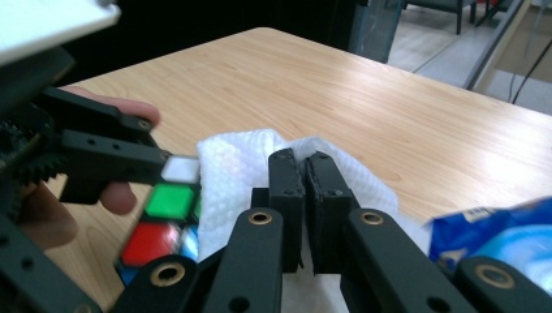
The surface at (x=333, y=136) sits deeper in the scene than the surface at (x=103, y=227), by four inches.
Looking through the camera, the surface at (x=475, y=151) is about twelve inches away.
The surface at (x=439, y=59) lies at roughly eighty-eight inches from the camera.
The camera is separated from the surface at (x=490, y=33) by one hundred eleven inches.
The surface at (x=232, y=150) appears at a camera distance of five inches.
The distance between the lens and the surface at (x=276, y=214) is three inches.
